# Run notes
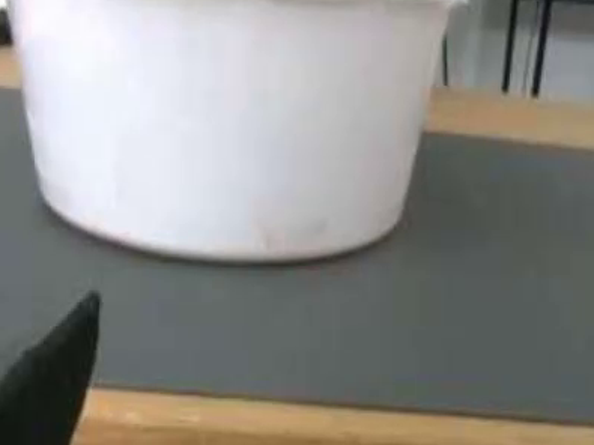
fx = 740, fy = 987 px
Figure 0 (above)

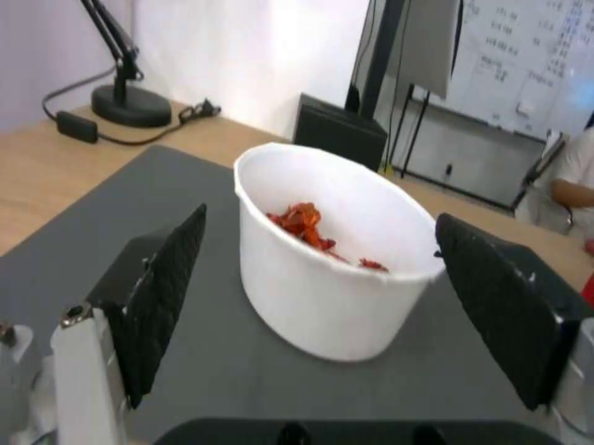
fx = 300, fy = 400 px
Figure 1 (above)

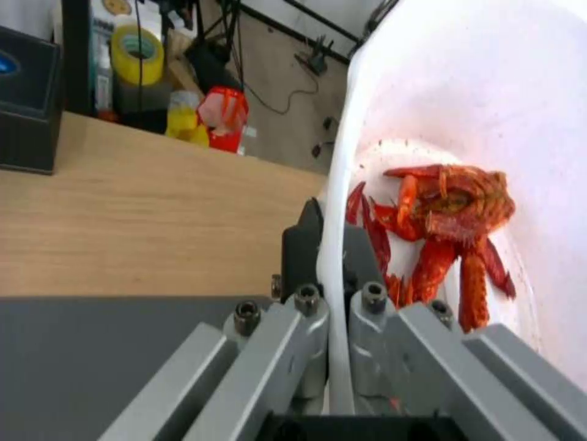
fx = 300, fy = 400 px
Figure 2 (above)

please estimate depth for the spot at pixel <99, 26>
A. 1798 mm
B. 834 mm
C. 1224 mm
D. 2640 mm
B
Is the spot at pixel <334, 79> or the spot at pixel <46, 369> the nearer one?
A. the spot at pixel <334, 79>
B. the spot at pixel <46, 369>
B
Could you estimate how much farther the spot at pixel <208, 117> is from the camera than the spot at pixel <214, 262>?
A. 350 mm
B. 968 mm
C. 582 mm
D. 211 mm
B
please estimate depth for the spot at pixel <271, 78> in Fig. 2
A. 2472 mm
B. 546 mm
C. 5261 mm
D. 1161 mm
A
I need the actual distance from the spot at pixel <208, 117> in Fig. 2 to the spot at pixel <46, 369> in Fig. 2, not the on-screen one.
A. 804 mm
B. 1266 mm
B
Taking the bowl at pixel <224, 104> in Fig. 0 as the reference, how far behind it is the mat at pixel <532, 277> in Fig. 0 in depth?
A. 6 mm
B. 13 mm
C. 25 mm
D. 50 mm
D
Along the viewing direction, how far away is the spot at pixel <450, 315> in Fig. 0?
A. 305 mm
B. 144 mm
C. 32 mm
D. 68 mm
A
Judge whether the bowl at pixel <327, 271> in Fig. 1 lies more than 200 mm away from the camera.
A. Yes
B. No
A
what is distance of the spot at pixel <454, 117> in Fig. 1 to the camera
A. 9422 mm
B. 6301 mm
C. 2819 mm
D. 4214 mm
C
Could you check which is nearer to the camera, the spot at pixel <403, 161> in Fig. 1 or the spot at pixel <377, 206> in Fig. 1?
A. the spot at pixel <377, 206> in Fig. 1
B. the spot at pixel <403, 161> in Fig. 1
A
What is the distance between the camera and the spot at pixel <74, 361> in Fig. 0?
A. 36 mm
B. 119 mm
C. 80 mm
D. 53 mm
B
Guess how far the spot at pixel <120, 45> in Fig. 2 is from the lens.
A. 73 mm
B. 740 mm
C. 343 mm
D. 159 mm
B
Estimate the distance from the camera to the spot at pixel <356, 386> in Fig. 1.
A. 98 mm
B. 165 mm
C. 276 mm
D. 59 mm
C
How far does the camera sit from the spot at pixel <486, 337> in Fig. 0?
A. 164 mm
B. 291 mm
B
